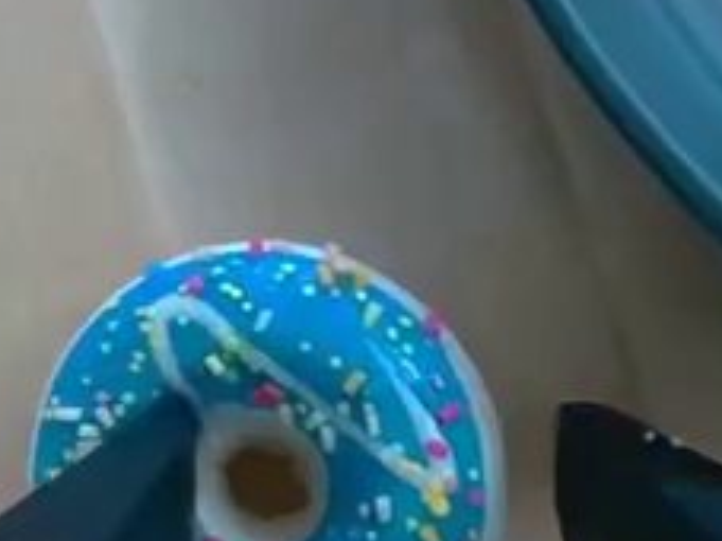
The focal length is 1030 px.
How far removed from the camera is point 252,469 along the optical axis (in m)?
0.10

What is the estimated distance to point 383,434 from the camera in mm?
96

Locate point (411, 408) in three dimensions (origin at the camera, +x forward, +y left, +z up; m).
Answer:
(0.096, -0.005, -0.013)

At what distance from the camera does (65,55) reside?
0.11 meters

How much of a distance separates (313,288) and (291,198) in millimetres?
16

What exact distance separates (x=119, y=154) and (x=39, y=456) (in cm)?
3.3

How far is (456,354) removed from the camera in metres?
0.10

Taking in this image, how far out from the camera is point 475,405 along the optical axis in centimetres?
9.8

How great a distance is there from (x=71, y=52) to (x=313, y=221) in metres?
0.03

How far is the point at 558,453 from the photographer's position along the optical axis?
10.6 cm

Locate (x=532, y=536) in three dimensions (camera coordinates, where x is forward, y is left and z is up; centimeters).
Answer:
(10.5, -1.7, -2.7)

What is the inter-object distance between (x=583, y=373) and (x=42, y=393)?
0.06 m

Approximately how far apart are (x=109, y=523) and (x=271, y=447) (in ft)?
0.08

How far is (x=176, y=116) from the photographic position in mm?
112

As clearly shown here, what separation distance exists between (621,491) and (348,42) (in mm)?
53

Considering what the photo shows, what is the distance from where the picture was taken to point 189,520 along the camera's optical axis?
96 mm

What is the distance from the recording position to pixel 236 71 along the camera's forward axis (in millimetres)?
111

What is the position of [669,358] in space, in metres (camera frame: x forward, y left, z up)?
(0.104, -0.030, -0.009)
